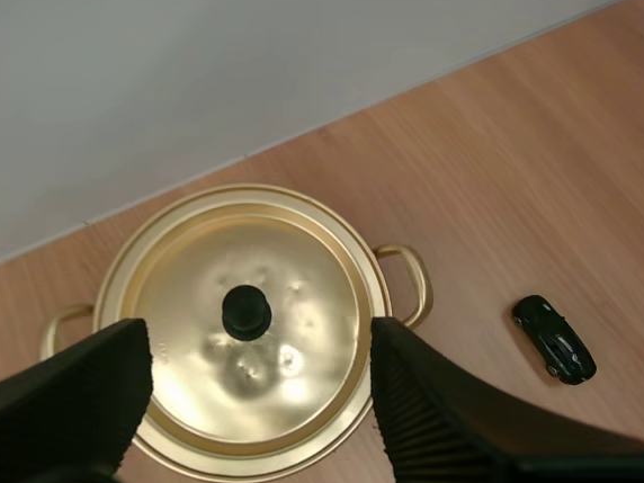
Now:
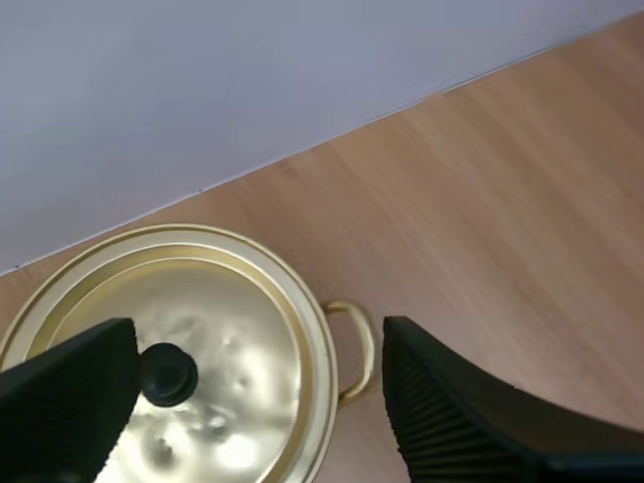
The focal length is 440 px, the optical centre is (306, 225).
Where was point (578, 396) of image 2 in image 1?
[599, 346]
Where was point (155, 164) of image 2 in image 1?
[217, 130]
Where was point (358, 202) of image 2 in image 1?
[398, 166]
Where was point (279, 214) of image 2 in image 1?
[325, 177]
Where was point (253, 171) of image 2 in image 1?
[299, 137]
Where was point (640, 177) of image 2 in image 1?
out of view
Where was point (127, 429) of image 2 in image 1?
[213, 360]
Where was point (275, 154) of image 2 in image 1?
[320, 121]
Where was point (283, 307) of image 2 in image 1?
[341, 259]
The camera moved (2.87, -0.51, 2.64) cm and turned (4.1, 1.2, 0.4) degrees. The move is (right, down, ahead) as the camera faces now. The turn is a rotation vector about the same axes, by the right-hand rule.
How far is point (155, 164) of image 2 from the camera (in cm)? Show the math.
Match in image 1: (217, 130)
Lens distortion: small
Corrected for the turn = (217, 130) rotated by (-4.1, -1.2, -0.4) degrees = (208, 163)
Shift in x = 208 - 155 = 53 px
Pixels from centre = 208 - 306 = -98 px
Depth = (focal length * move right - pixels from centre * move ahead) / shift = (440 * 2.87 - (-98) * 2.64) / 53 = (1262.8 - (-258.72)) / 53 = 1521.52 / 53 = 28.7 cm
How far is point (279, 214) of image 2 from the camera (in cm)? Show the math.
Match in image 1: (325, 177)
Lens distortion: small
Corrected for the turn = (325, 177) rotated by (-4.1, -1.2, -0.4) degrees = (315, 209)
Shift in x = 315 - 279 = 36 px
Pixels from centre = 315 - 306 = 9 px
Depth = (focal length * move right - pixels from centre * move ahead) / shift = (440 * 2.87 - 9 * 2.64) / 36 = (1262.8 - 23.76) / 36 = 1239.04 / 36 = 34.4 cm
